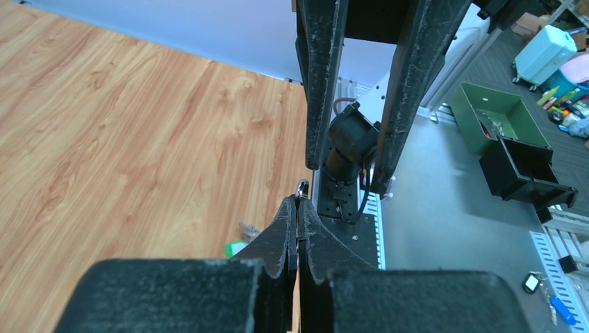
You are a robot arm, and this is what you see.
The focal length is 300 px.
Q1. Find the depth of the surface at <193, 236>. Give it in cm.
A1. The camera is 43.0 centimeters from the surface at <193, 236>.

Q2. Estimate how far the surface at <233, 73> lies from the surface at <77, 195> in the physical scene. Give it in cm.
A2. 39.2 centimeters

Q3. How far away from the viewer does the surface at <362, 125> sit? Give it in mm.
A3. Its depth is about 450 millimeters.

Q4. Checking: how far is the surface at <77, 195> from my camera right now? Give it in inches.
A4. 16.5 inches from the camera.

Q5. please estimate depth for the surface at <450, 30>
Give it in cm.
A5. Roughly 9.8 centimeters from the viewpoint.

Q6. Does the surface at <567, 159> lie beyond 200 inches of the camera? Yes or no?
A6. no

